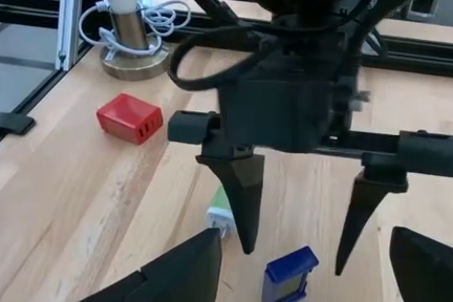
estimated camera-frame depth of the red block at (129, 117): 37.5 centimeters
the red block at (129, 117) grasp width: 6.4 centimeters
